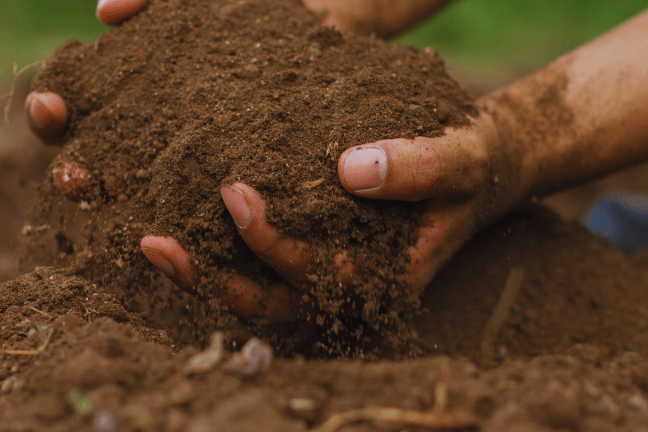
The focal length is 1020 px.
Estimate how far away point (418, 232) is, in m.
0.467
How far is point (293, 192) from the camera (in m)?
0.447
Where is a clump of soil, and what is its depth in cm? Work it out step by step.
Position in the image: (246, 130)
Endpoints: (33, 84), (465, 121)
Size in pixels = sqrt((465 - 33)**2 + (121 - 84)**2) = 434 px
Real size ~ 20.3 cm
Distance from the camera = focal length * real size / size in pixels = 1020 * 20.3 / 434 = 47.7 cm
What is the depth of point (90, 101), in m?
0.514
